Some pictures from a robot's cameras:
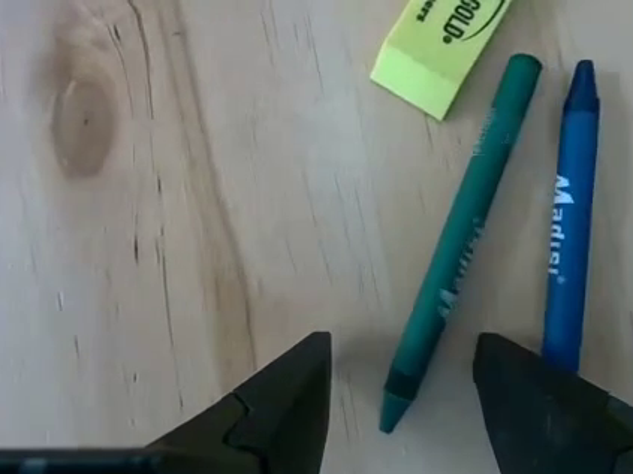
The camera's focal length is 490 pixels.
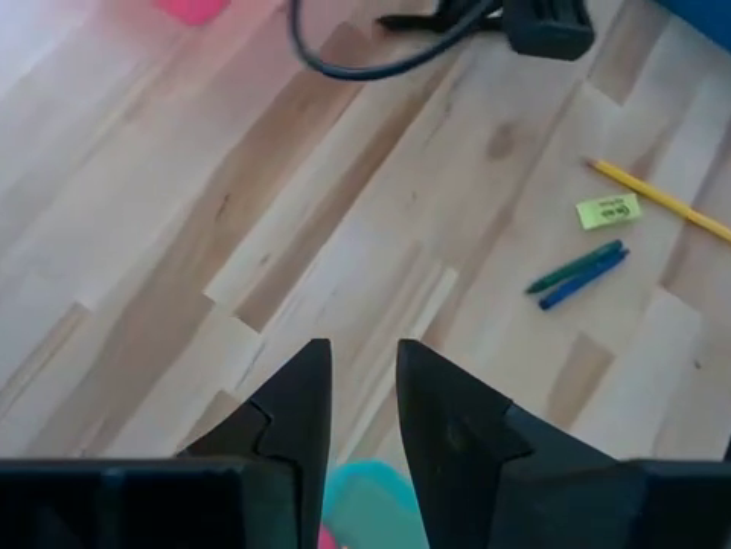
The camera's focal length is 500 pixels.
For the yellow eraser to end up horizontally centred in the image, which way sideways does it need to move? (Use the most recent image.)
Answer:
left
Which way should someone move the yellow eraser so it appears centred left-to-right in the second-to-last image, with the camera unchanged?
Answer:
left
